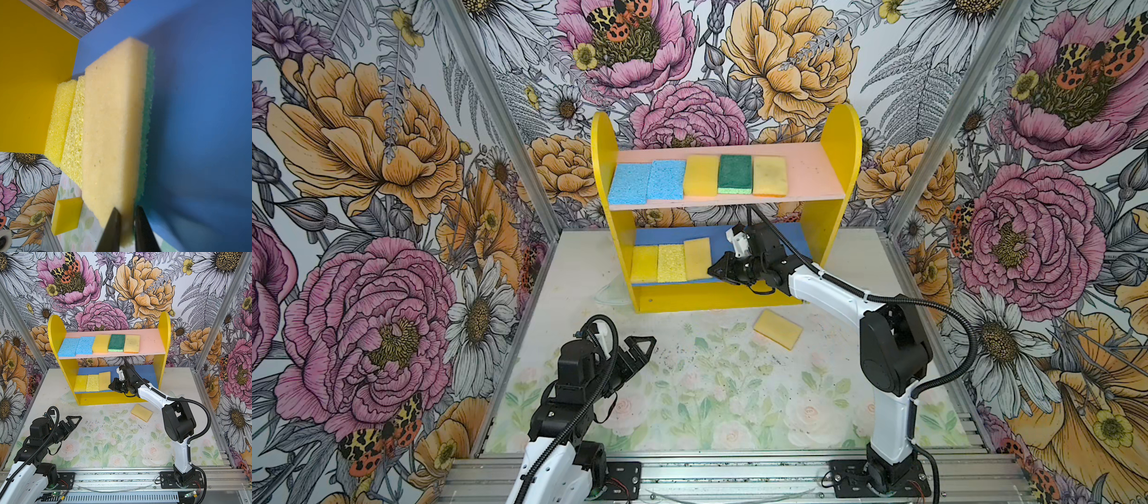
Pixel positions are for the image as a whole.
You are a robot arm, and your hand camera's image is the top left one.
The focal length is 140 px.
Query: Say the depth of the spot at (86, 138).
Result: 132 mm.
Query: Checking: how far is the tan sponge at pixel (110, 131) from my camera right now?
Result: 99 mm.
Query: What's the camera depth reading for the spot at (248, 201)?
Result: 65 mm.
Query: Estimate how far the tan sponge at pixel (110, 131) lies from the spot at (119, 159) in the physical scene.
Result: 21 mm.
Query: Tell me the distance from the viewpoint to the spot at (119, 159).
Result: 89 mm.
